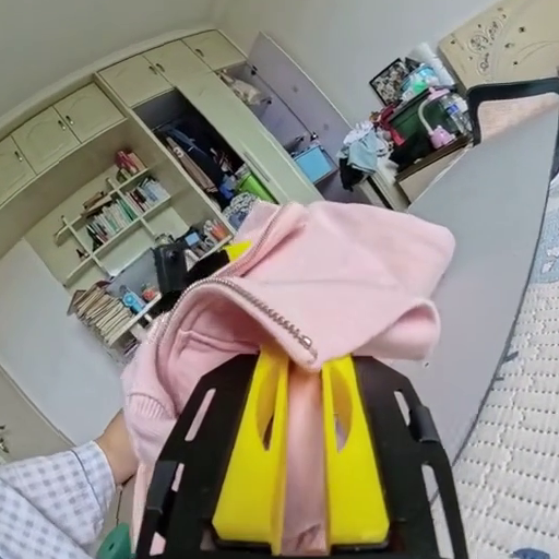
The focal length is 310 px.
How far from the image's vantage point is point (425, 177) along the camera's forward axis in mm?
1783

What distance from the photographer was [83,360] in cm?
232.8

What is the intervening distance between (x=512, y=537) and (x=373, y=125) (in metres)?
2.432

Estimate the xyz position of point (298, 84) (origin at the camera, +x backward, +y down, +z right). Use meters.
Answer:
(-2.667, -1.846, 0.148)

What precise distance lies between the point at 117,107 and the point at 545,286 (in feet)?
10.310

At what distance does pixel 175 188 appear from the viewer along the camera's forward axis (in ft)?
8.576

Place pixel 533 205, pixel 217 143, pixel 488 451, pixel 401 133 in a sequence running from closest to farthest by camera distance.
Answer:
pixel 488 451 → pixel 533 205 → pixel 401 133 → pixel 217 143

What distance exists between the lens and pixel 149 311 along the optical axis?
2.160 m

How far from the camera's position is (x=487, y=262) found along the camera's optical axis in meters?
0.274

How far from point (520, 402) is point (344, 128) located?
2973mm

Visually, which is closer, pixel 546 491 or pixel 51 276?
pixel 546 491

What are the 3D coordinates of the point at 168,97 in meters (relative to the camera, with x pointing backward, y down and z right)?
(-2.538, -1.687, -1.001)

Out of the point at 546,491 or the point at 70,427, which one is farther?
the point at 70,427

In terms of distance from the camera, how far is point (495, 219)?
0.354 m

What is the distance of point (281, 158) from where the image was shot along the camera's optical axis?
8.929ft

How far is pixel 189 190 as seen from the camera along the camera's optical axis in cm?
246.7

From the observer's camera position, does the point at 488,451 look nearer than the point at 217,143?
Yes

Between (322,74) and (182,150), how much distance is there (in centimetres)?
135.9

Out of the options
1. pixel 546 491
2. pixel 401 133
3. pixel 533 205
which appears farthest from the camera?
pixel 401 133

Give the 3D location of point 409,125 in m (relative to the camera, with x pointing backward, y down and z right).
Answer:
(-1.847, -1.059, 0.827)

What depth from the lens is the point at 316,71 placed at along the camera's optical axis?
8.160 ft

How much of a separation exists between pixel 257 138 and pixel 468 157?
204.0 cm

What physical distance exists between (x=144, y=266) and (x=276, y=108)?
6.547ft
